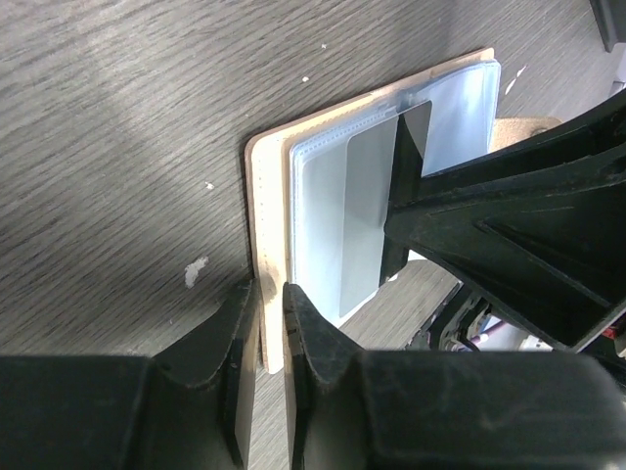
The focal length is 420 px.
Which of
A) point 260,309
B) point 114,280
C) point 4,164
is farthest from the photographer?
point 260,309

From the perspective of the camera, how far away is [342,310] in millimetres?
194

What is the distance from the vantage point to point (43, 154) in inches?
3.23

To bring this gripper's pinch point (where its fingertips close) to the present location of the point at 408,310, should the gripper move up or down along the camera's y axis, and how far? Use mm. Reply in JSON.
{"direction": "down", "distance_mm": 32}

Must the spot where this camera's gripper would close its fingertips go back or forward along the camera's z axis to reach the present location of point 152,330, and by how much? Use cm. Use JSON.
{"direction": "back", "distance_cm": 2.5}

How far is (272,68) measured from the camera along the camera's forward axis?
119 mm

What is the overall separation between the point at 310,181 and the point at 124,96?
6.6 centimetres

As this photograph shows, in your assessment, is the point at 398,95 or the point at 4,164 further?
the point at 398,95

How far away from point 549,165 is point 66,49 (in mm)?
167

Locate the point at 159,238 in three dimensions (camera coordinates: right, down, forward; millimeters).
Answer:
(-42, 1, 112)

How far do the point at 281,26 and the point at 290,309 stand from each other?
0.254ft

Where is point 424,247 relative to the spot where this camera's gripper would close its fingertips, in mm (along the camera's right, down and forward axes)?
(62, -14, 30)

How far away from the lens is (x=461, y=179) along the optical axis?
0.608 ft

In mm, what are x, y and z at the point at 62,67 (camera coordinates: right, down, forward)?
(-49, -33, 79)

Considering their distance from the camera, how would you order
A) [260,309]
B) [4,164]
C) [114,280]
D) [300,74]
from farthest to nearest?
[260,309] → [300,74] → [114,280] → [4,164]

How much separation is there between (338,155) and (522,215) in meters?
0.067

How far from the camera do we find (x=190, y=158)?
0.110 meters

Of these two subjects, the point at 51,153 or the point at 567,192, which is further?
the point at 567,192

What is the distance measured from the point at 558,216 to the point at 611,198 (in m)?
0.015

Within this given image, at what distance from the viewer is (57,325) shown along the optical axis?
0.099 meters

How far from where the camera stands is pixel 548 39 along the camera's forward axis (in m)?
0.279

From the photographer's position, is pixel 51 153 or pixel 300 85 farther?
pixel 300 85

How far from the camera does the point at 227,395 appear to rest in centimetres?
6.9

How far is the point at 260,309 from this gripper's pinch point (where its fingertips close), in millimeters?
13

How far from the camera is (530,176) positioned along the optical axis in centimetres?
14.8

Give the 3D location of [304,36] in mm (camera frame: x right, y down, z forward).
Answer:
(-3, -58, 124)

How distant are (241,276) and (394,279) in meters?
0.128
